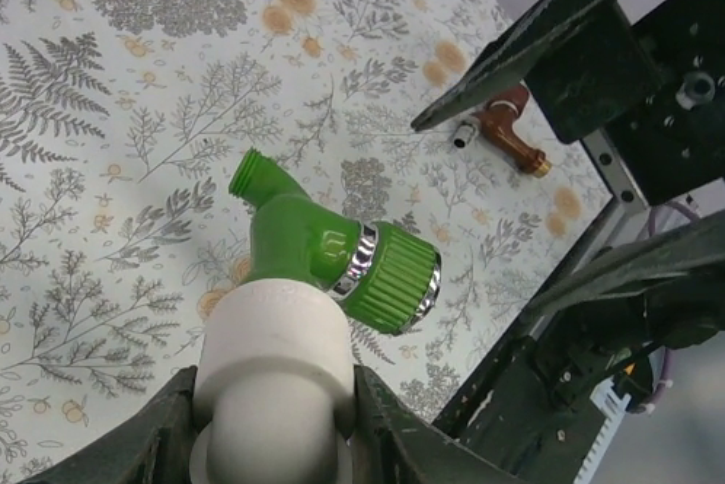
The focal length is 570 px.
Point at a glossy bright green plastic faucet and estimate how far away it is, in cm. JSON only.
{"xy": [379, 268], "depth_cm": 19.8}
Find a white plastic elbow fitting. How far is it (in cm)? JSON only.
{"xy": [274, 378], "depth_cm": 11.6}
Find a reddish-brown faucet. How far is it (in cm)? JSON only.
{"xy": [504, 108], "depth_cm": 57.4}
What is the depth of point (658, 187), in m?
0.255
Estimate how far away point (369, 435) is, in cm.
10.3
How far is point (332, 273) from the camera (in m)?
0.193
